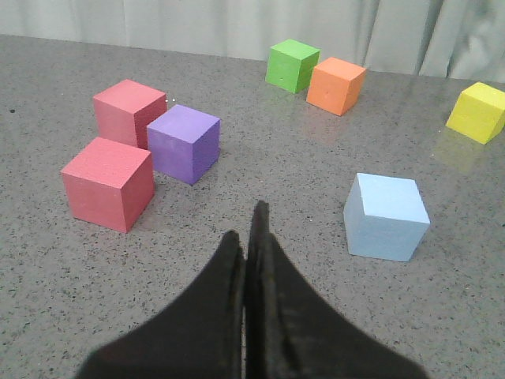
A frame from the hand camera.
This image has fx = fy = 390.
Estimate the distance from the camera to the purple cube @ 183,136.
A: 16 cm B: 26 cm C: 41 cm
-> C
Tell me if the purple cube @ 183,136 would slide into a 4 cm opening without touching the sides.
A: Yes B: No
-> B
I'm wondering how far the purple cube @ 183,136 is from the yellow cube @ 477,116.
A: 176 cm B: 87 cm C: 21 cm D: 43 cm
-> D
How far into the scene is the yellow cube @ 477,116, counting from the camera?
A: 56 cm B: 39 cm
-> A
